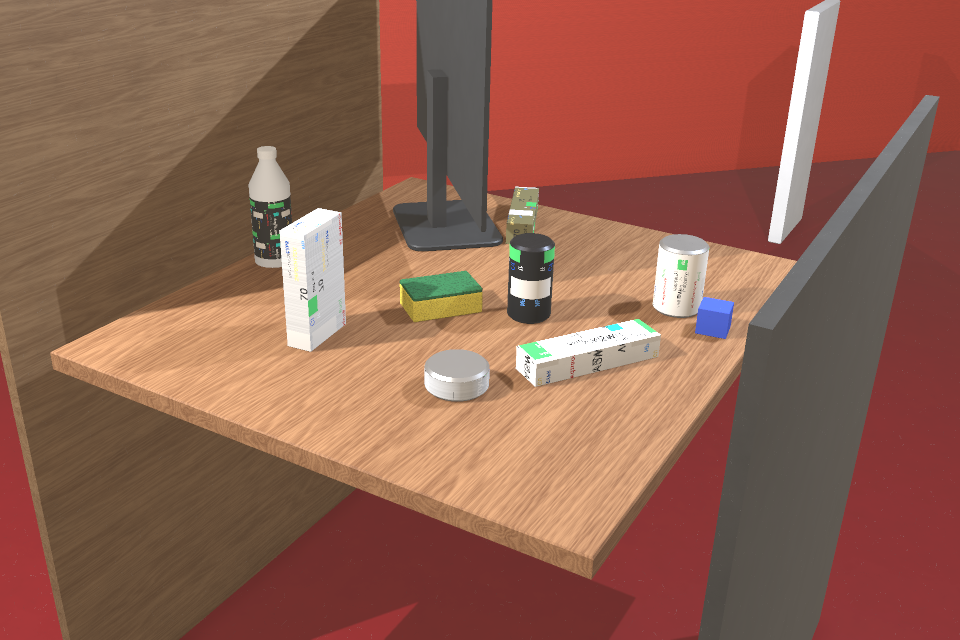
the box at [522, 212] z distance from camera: 1.8 m.
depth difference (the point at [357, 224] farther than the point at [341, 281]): 0.4 m.
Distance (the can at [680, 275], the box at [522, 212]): 0.4 m.
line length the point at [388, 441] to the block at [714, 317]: 0.5 m.
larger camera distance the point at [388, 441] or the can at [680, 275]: The can at [680, 275].
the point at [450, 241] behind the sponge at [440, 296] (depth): 0.3 m.
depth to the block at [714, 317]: 1.5 m.
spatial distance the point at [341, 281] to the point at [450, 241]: 0.4 m.
